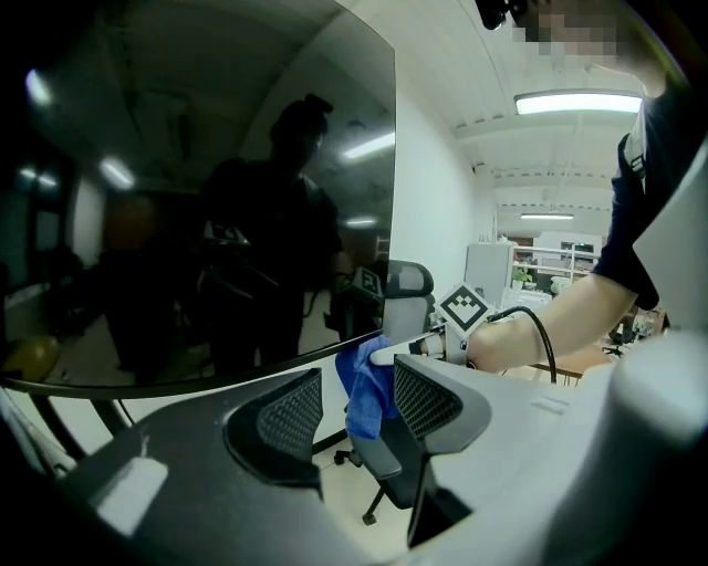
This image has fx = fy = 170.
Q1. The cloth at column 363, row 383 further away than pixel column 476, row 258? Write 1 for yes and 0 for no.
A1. 0

